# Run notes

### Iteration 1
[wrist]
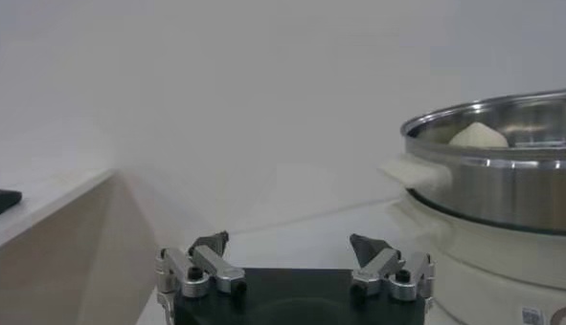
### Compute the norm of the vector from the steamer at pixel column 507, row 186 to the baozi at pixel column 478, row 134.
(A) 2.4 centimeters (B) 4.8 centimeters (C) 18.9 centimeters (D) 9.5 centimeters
C

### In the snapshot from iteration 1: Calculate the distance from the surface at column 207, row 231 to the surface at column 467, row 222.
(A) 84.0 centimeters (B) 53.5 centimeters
B


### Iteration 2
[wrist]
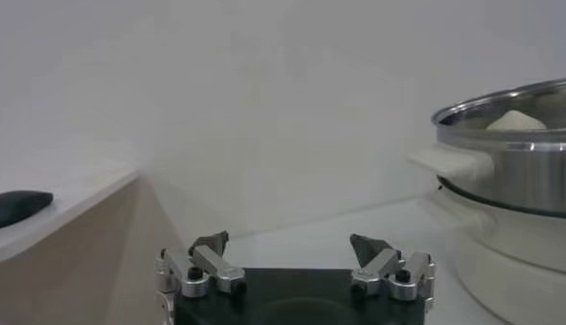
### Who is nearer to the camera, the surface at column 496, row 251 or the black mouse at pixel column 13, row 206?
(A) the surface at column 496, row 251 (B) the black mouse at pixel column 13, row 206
A

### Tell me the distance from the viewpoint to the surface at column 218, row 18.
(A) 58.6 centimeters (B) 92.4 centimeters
A

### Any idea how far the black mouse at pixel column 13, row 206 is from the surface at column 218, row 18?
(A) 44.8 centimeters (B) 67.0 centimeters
A

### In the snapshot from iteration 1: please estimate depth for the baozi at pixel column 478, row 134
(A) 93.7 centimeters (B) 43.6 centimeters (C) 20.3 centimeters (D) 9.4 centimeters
B


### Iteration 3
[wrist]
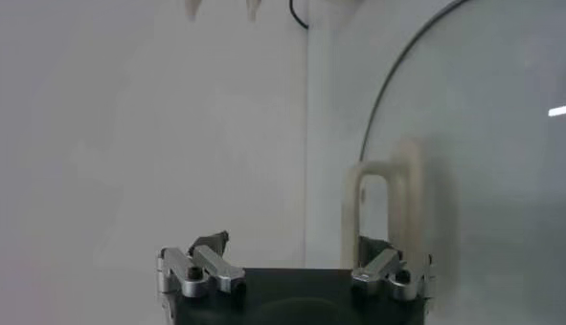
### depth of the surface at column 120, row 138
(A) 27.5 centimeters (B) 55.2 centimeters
B


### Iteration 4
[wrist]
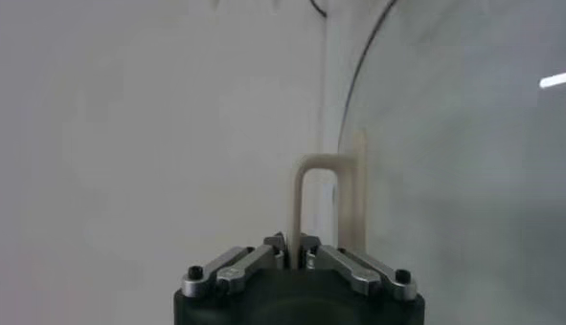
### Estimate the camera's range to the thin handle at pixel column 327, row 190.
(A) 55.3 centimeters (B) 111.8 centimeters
A

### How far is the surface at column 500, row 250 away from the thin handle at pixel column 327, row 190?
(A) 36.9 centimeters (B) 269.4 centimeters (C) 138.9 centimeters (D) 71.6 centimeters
A

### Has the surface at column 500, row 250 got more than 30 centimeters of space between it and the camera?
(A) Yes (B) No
B

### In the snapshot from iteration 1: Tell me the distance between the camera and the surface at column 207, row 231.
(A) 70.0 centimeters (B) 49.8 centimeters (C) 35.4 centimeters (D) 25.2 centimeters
A

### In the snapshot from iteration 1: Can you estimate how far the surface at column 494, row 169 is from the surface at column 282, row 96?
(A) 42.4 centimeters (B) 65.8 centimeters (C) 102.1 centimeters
A

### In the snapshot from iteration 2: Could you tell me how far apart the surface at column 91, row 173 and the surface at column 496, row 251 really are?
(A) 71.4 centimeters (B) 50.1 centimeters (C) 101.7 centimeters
A

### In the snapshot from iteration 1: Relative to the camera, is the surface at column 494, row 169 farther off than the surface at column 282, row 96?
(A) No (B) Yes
A

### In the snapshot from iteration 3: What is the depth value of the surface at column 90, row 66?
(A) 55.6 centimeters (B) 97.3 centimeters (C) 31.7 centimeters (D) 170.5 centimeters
A

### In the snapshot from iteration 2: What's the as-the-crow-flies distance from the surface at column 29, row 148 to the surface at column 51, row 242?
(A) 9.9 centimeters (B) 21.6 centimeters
B

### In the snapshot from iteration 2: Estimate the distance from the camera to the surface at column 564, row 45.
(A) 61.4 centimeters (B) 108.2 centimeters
A

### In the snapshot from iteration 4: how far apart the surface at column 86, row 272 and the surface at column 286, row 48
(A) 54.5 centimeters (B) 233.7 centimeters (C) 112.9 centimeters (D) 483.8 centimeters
A

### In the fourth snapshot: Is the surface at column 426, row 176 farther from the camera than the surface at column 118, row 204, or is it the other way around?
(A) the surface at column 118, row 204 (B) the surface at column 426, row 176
A

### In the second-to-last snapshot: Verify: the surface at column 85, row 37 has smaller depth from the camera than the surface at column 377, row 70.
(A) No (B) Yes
A

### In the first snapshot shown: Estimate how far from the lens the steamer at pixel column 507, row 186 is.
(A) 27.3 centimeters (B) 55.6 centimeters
A

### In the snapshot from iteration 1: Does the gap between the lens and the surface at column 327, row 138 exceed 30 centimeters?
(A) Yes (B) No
A

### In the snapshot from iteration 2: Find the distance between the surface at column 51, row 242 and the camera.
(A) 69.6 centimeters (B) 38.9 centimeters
A

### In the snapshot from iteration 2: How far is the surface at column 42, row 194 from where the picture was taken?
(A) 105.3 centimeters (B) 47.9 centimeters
B

